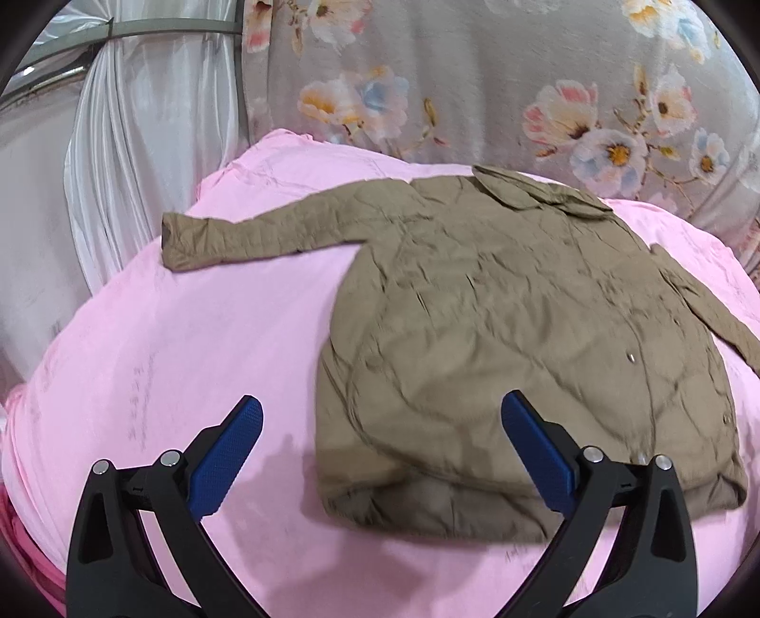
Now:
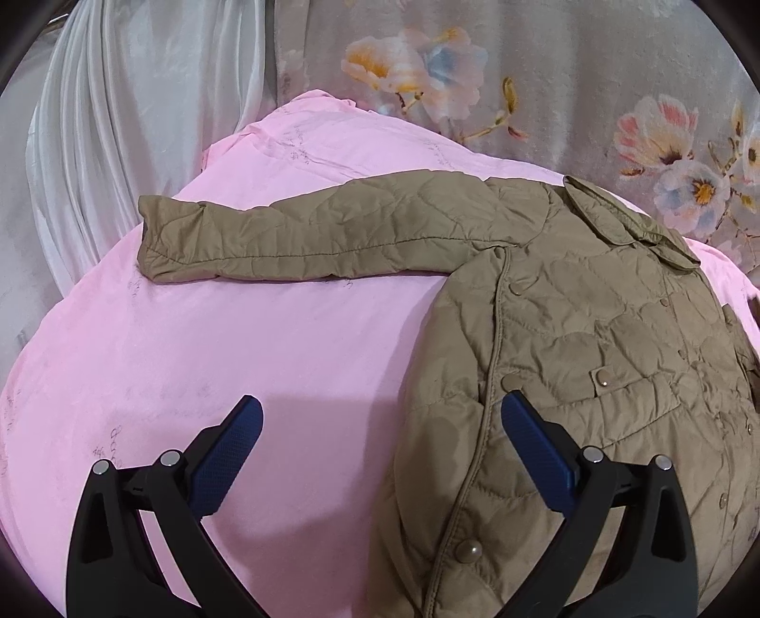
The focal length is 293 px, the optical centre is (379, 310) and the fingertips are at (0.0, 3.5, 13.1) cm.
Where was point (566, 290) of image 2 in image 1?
[459, 238]
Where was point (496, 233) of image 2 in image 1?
[407, 211]
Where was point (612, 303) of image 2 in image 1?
[502, 242]
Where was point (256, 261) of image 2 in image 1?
[248, 248]
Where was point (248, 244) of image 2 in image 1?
[242, 239]
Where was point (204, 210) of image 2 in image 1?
[208, 222]
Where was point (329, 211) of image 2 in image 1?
[295, 216]
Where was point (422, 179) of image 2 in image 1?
[357, 186]
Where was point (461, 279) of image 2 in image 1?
[377, 238]
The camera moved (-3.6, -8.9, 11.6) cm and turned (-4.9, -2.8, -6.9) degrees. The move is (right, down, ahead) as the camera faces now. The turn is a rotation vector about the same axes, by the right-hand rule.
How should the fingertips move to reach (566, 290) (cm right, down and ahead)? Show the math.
In image 1: (459, 238)
Lens distortion: too large to triangulate
Depth ≈ 21.7 cm
Right of the camera ≈ 16.2 cm
Down from the camera ≈ -1.7 cm
Offset = (right, down, depth) - fingertips = (16.2, -1.7, 21.7) - (0.0, 3.5, 13.1) = (16.2, -5.2, 8.6) cm
Would closing now pinch that exact spot? no
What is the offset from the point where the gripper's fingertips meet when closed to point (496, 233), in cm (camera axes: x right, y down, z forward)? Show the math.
In image 1: (407, 211)
Lens distortion: too large to triangulate
Depth ≈ 26.3 cm
Right of the camera ≈ 11.3 cm
Down from the camera ≈ -7.5 cm
Offset = (right, down, depth) - fingertips = (11.3, -7.5, 26.3) - (0.0, 3.5, 13.1) = (11.3, -11.0, 13.2) cm
Would closing now pinch that exact spot? no
